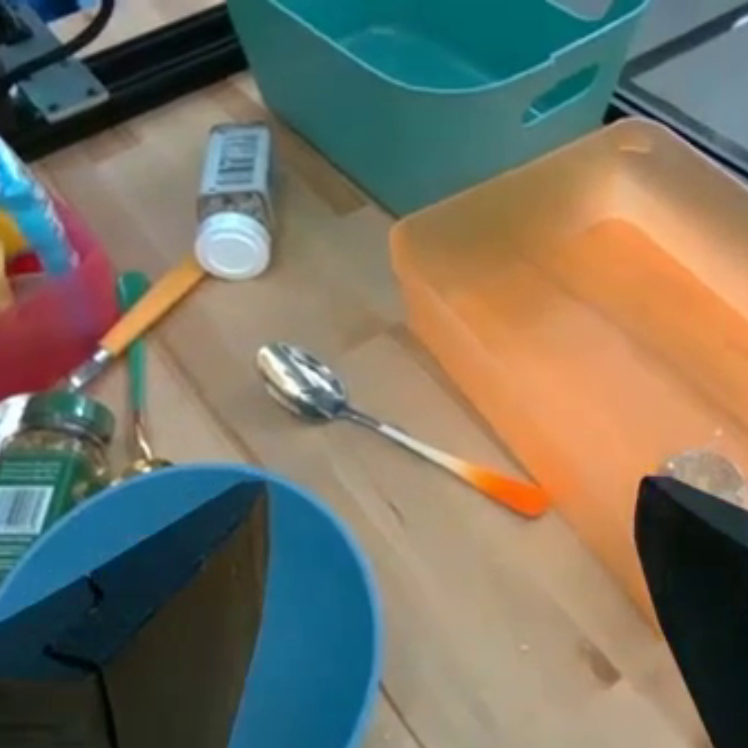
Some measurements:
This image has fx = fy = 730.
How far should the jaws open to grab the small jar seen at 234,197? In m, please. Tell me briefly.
0.044 m
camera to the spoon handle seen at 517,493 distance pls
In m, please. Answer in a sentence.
The depth is 0.363 m.
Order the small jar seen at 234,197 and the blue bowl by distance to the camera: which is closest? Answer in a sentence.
The blue bowl is nearer the lens.
